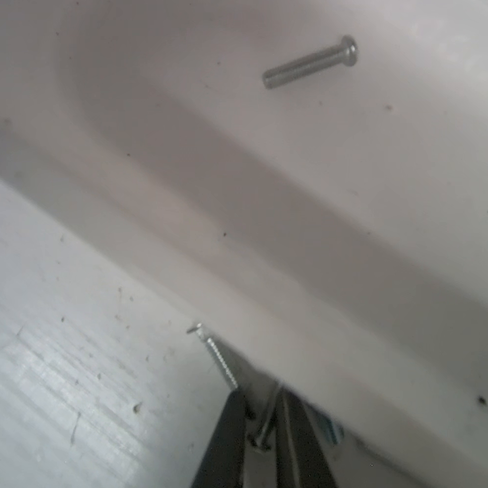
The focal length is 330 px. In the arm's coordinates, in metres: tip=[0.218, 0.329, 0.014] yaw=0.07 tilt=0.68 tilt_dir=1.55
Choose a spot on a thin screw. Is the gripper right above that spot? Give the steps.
Thin screw: at (197, 328)
Going straight down, the gripper lands at: (258, 401)
Gap right in the image: about -0.019 m
Gap up in the image: about 0.020 m
Image right, in the arm's axes = (cos(yaw), sin(yaw)) = (cos(0.07), sin(0.07)) = (0.998, 0.070)
Image up, in the arm's axes = (-sin(yaw), cos(yaw)) = (-0.070, 0.998)
Move = gap right * image right + gap up * image up = -0.019 * (0.998, 0.070) + 0.020 * (-0.070, 0.998) = (-0.020, 0.019) m
Target = tip + move = (0.218, 0.329) + (-0.020, 0.019) = (0.198, 0.348) m
Distance to move = sqrt((-0.020)^2 + 0.019^2) = 0.028 m
Lined up (within 0.02 m)? 0.028 >= 0.02, so no
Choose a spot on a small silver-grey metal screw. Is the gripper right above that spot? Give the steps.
Small silver-grey metal screw: at (341, 53)
Going straight down, the gripper lands at: (258, 401)
Gap right in the image: about 0.031 m
Gap up in the image: about 0.112 m
Image right, in the arm's axes = (cos(yaw), sin(yaw)) = (cos(0.07), sin(0.07)) = (0.998, 0.070)
Image up, in the arm's axes = (-sin(yaw), cos(yaw)) = (-0.070, 0.998)
Move = gap right * image right + gap up * image up = 0.031 * (0.998, 0.070) + 0.112 * (-0.070, 0.998) = (0.023, 0.114) m
Target = tip + move = (0.218, 0.329) + (0.023, 0.114) = (0.241, 0.443) m
Distance to move = sqrt(0.023^2 + 0.114^2) = 0.116 m
Lined up (within 0.02 m)? 0.116 >= 0.02, so no
